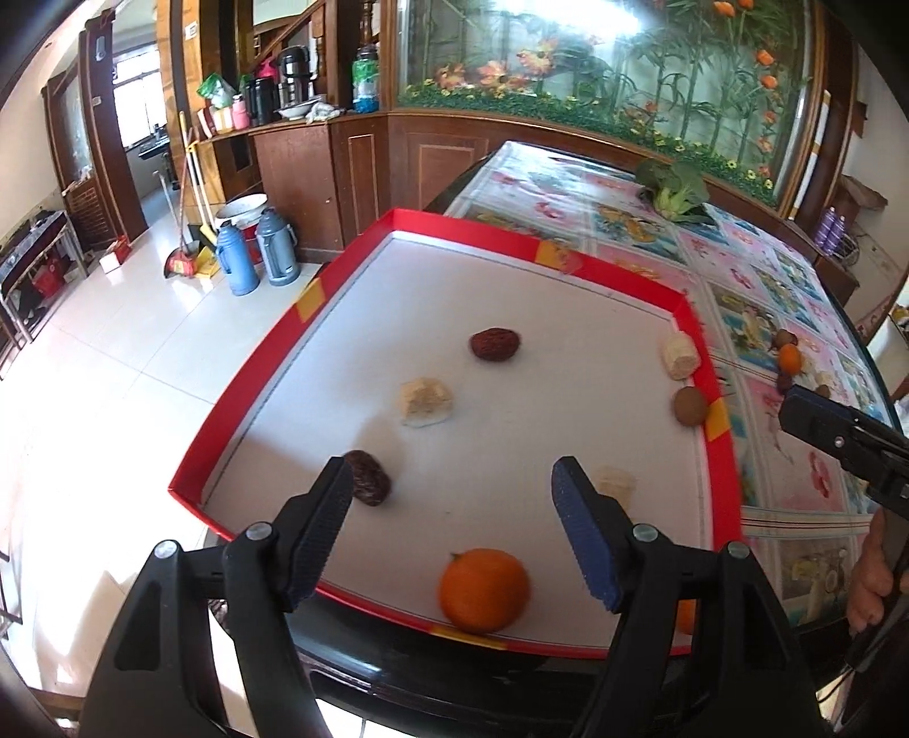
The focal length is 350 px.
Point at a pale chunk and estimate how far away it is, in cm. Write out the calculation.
Location: (424, 402)
Edge pixels: (400, 404), (453, 398)
Apparent size = √((453 − 400)² + (404 − 398)²) = 53 px
True size ≈ 2.4 cm
Depth = focal length × true size / apparent size = 350 × 2.4 / 53 = 15.8 cm
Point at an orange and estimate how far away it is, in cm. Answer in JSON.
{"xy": [484, 590], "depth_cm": 9.6}
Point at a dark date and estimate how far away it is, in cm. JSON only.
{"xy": [369, 478], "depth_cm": 13.2}
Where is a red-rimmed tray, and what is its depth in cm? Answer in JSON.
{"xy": [238, 409], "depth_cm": 14.6}
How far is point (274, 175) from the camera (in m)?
1.20
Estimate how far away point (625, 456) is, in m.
0.16
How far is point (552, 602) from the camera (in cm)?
11.6
